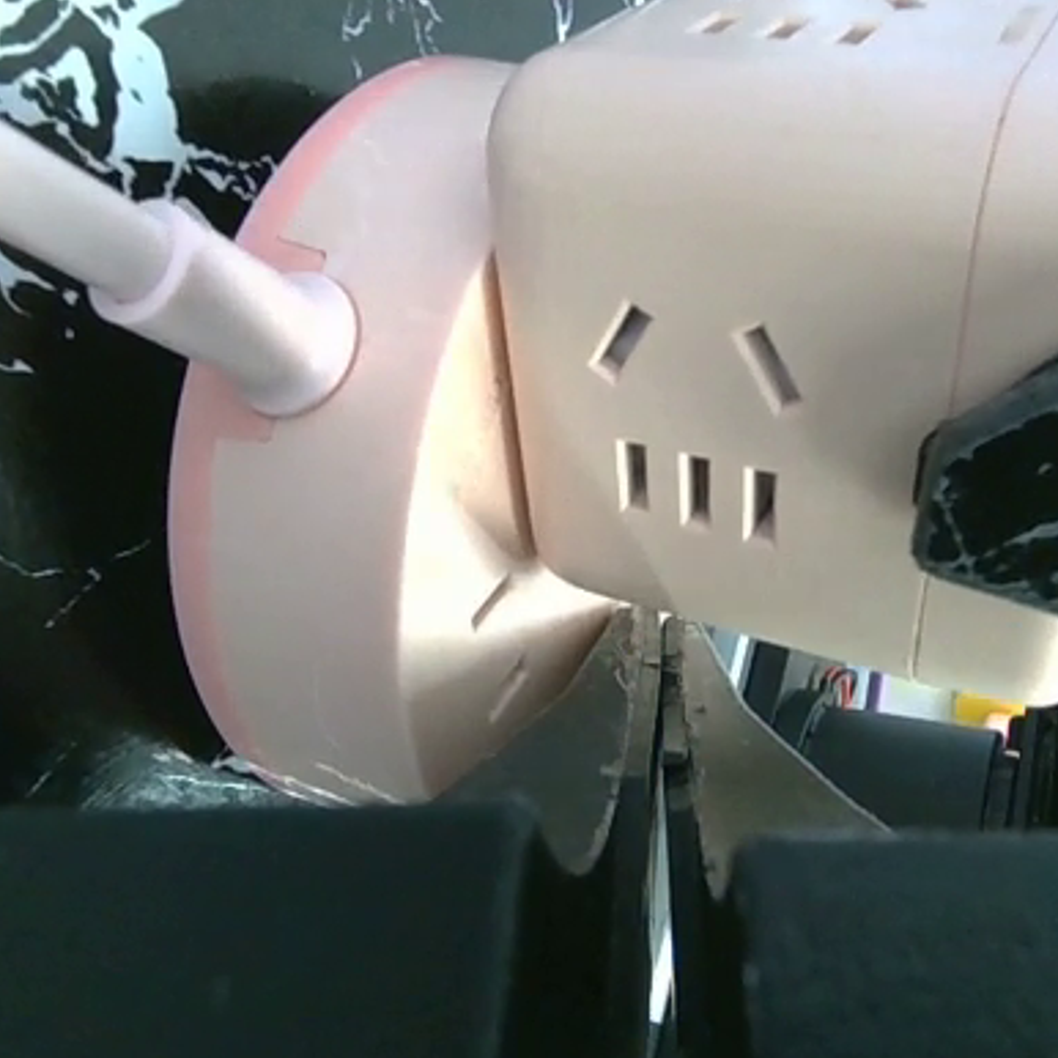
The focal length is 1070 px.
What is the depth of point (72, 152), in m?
0.10
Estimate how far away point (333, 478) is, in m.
0.10
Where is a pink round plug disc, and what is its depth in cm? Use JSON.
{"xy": [376, 626], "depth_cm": 10.4}
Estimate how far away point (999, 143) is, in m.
0.08
